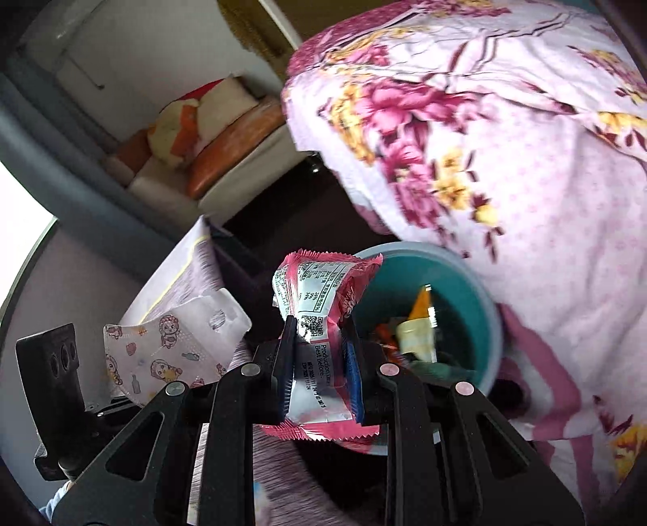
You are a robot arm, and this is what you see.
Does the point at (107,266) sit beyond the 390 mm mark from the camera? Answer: Yes
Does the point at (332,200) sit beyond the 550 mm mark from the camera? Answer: Yes
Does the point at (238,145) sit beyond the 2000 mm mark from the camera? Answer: No
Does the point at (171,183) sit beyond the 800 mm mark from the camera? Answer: Yes
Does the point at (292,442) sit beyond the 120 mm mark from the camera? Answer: Yes
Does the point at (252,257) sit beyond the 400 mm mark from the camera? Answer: Yes
